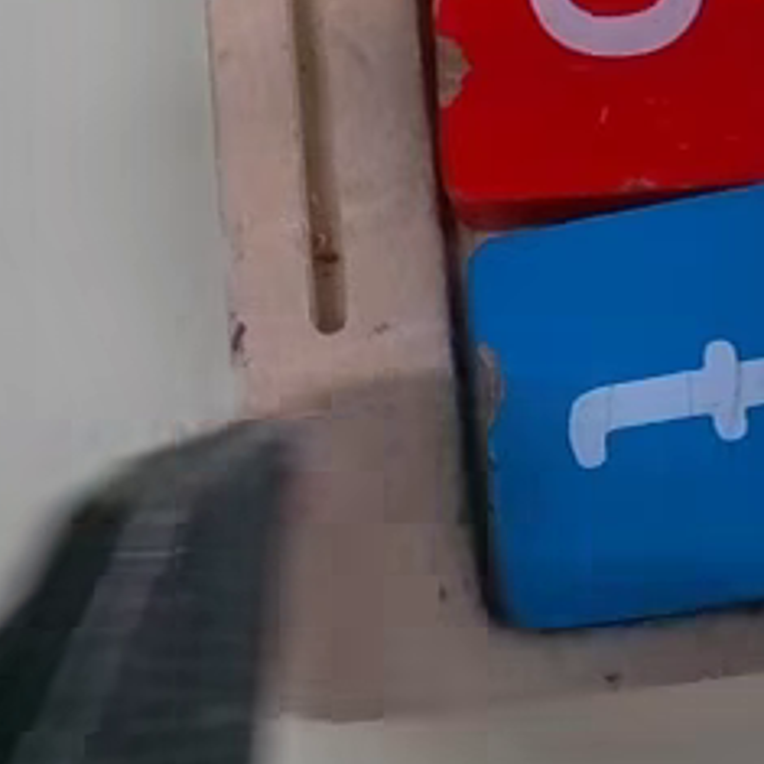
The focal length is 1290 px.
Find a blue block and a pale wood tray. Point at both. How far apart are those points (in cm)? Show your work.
Blue block: at (690, 440), depth ~ 9.7 cm
Pale wood tray: at (342, 333), depth ~ 10.7 cm
Offset across the image ~ 2.9 cm
Depth offset = 10.7 - 9.7 = 1.0 cm
Straight-line distance = sqrt(offset across the image**2 + depth offset**2) = sqrt(2.9**2 + 1.0**2) = 3.1 cm
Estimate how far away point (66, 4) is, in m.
0.117
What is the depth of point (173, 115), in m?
0.114
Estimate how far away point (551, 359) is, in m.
0.100
